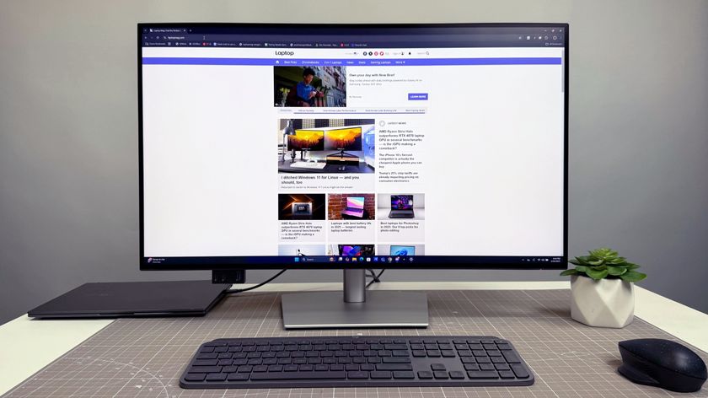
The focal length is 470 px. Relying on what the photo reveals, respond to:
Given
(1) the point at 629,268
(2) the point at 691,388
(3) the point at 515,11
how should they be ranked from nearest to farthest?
(2) the point at 691,388 < (1) the point at 629,268 < (3) the point at 515,11

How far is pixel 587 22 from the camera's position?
1521 millimetres

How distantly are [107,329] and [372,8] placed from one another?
1195 millimetres

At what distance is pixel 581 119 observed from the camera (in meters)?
1.55

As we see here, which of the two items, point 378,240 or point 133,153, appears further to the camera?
point 133,153

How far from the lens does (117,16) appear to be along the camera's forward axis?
4.91 ft

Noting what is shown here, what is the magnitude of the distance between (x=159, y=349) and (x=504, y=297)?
27.0 inches

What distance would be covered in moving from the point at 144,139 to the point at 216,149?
0.13 meters

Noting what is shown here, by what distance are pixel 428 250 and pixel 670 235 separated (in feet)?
3.81

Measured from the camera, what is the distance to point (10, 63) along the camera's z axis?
1492 mm

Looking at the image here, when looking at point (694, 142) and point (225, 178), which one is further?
point (694, 142)

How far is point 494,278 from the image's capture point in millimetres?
1584

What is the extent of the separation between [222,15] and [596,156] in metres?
1.30

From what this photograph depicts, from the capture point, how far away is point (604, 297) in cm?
81

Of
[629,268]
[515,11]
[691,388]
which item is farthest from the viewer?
[515,11]

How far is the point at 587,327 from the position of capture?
83 centimetres

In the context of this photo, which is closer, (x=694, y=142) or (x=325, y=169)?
(x=325, y=169)

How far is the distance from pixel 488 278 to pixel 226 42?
1136 millimetres

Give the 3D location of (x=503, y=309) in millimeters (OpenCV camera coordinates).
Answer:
(294, 218, 927)

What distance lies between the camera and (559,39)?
33.4 inches

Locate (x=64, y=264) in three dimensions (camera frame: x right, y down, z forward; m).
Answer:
(-0.95, 0.21, 1.55)

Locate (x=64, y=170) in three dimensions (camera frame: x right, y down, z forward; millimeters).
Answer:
(-934, -91, 1522)

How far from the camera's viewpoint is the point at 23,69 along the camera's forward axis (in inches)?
58.8
